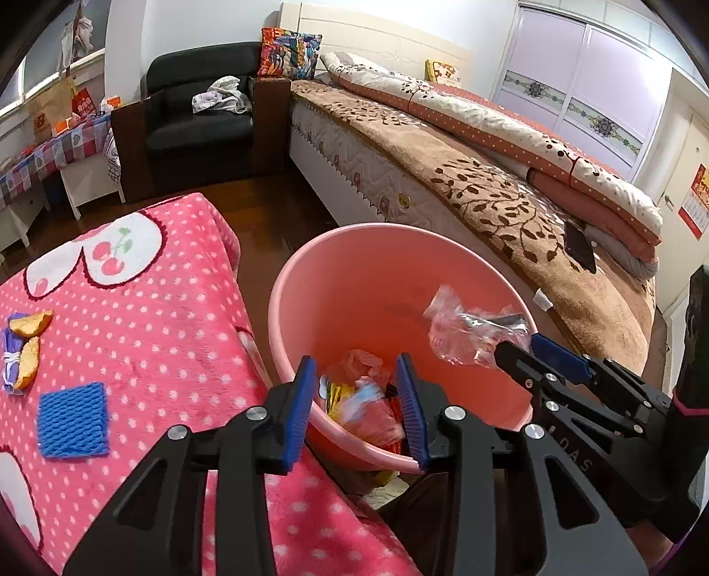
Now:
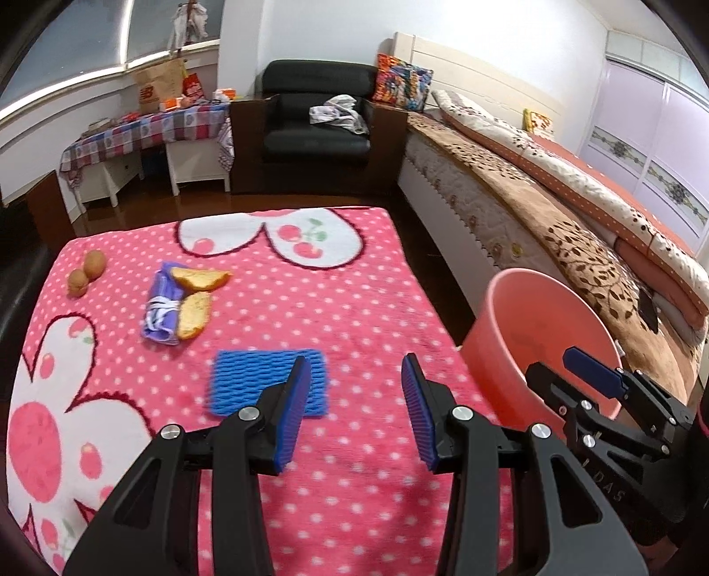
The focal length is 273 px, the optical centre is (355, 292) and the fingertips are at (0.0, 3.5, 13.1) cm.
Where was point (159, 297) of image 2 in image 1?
[5, 353]
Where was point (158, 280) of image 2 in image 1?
[5, 335]
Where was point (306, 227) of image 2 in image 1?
[116, 240]
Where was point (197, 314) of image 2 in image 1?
[32, 361]
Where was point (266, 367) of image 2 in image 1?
[64, 406]
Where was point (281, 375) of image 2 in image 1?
[71, 414]
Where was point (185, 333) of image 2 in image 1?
[21, 383]
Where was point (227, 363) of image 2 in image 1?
[44, 406]
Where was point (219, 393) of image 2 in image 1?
[41, 436]
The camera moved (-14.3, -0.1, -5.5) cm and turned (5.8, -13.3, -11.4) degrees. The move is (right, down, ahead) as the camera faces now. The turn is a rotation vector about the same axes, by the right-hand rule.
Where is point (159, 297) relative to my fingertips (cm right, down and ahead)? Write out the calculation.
Match in image 1: (5, 353)
Lens distortion: too large to triangulate
Estimated depth ≈ 20.7 cm
Right of the camera ≈ -18.4 cm
Down from the camera ≈ 0.5 cm
Offset = (right, down, depth) − fingertips = (-18.4, 0.5, 20.7) − (0.0, 3.5, 13.1) = (-18.4, -3.0, 7.6) cm
Between the fingers? no
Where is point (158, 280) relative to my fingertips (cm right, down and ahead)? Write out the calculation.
Match in image 1: (5, 335)
Lens distortion: too large to triangulate
Estimated depth ≈ 21.6 cm
Right of the camera ≈ -19.3 cm
Down from the camera ≈ -1.2 cm
Offset = (right, down, depth) − fingertips = (-19.3, -1.2, 21.6) − (0.0, 3.5, 13.1) = (-19.3, -4.7, 8.5) cm
Between the fingers? no
